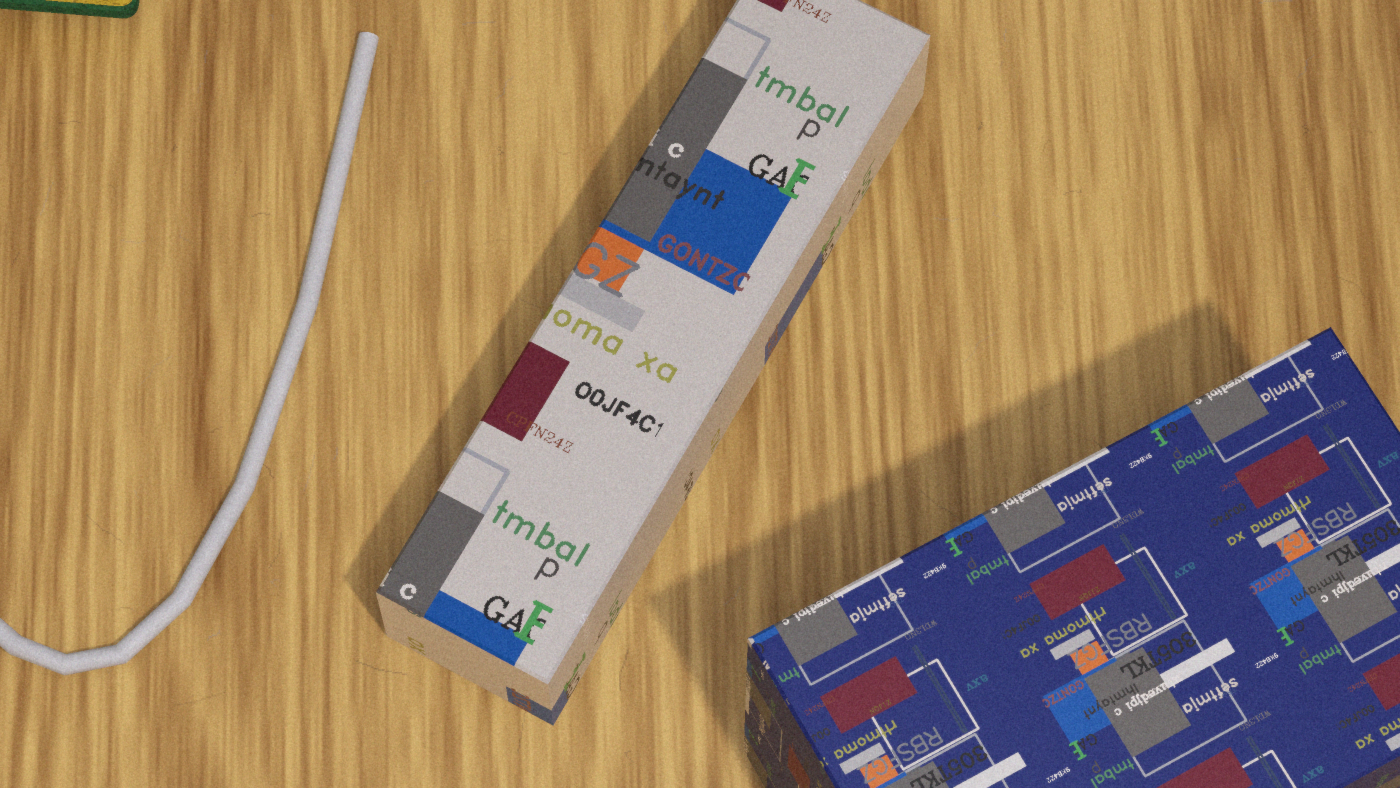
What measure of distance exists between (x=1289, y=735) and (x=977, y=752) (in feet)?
0.215

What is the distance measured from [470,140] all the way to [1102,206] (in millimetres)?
156

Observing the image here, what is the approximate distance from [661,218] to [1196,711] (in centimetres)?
18.6

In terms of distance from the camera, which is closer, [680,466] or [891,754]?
[891,754]

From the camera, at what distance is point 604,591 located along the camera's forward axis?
906 millimetres

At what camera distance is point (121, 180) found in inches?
38.51

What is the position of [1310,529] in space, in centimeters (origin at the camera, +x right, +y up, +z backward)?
(13.1, -2.9, -85.0)

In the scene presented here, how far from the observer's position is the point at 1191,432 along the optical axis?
85.8 cm

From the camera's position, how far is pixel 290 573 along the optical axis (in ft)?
3.093

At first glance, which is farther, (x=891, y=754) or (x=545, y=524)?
(x=545, y=524)

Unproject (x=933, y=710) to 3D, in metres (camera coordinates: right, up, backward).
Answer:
(0.049, -0.067, -0.836)

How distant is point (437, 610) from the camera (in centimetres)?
90.2

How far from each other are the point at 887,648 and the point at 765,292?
120 millimetres

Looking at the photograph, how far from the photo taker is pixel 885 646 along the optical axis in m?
0.841

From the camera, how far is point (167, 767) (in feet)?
3.038

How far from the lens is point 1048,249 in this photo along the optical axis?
972 millimetres

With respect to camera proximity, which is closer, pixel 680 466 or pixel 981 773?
pixel 981 773

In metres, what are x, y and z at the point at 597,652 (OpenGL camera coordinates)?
(-0.024, -0.061, -0.936)

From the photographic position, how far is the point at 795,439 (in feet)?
3.131

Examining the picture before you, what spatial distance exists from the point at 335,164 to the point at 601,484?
11.9 cm

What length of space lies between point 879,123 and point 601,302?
81mm
